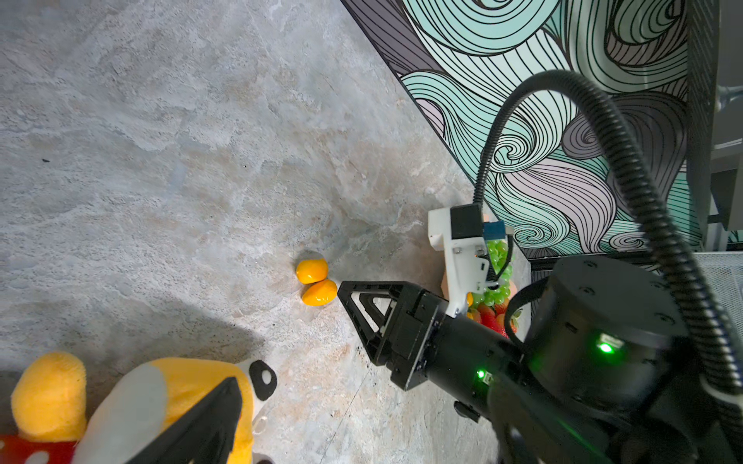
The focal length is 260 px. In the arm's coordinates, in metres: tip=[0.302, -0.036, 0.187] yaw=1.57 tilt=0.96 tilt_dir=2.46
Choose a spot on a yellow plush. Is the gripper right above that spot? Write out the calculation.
Yellow plush: at (63, 374)
Spot straight below the gripper: (219, 339)
Error right in the picture ≈ -0.085 m
Error up in the picture ≈ -0.005 m
Picture right, in the arm's axes = (cos(yaw), sin(yaw)) = (cos(1.57), sin(1.57)) = (0.001, 1.000)
Picture up, in the arm's axes = (-sin(yaw), cos(yaw)) = (-1.000, 0.001)
Move = error right × picture right + error up × picture up = -0.085 × (0.001, 1.000) + (-0.005) × (-1.000, 0.001) = (0.005, -0.085) m
New position = tip + move = (0.302, -0.036) + (0.005, -0.085) = (0.307, -0.121) m
Length of the move = √(0.005² + (-0.085)²) = 0.085 m
Lined up (within 0.02 m)? 0.085 ≥ 0.02, so no
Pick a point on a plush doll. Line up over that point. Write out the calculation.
Plush doll: at (132, 432)
Spot straight below the gripper: (219, 339)
Error right in the picture ≈ -0.054 m
Error up in the picture ≈ -0.032 m
Picture right, in the arm's axes = (cos(yaw), sin(yaw)) = (cos(1.57), sin(1.57)) = (0.001, 1.000)
Picture up, in the arm's axes = (-sin(yaw), cos(yaw)) = (-1.000, 0.001)
Move = error right × picture right + error up × picture up = -0.054 × (0.001, 1.000) + (-0.032) × (-1.000, 0.001) = (0.032, -0.054) m
New position = tip + move = (0.302, -0.036) + (0.032, -0.054) = (0.334, -0.090) m
Length of the move = √(0.032² + (-0.054)²) = 0.063 m
Lined up to begin with (within 0.02 m)? 0.063 ≥ 0.02, so no
